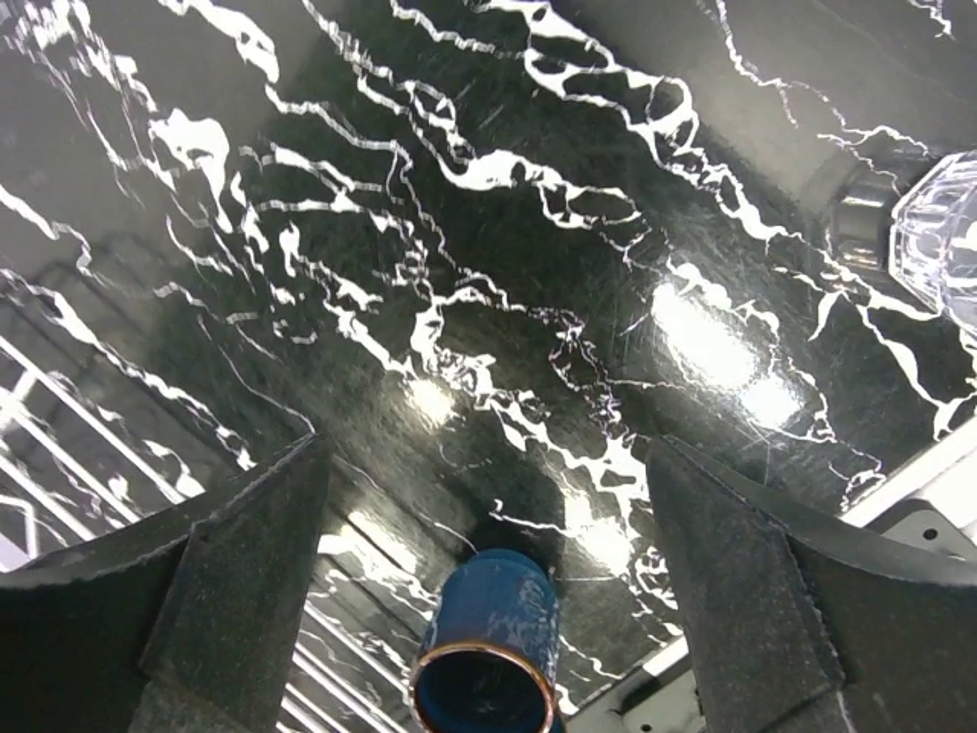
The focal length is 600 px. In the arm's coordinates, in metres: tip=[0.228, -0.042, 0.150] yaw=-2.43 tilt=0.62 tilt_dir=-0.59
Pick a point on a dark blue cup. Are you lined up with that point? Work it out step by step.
Dark blue cup: at (483, 678)
Going straight down, the gripper lands at: (544, 333)
Error right in the picture ≈ -0.024 m
Error up in the picture ≈ -0.167 m
Picture right, in the arm's axes = (cos(yaw), sin(yaw)) = (cos(-2.43), sin(-2.43)) = (-0.757, -0.653)
Picture up, in the arm's axes = (-sin(yaw), cos(yaw)) = (0.653, -0.757)
Move = error right × picture right + error up × picture up = -0.024 × (-0.757, -0.653) + (-0.167) × (0.653, -0.757) = (-0.091, 0.142) m
New position = tip + move = (0.228, -0.042) + (-0.091, 0.142) = (0.137, 0.100) m
Length of the move = √((-0.091)² + 0.142²) = 0.169 m
Lined up (within 0.02 m)? 0.169 ≥ 0.02, so no
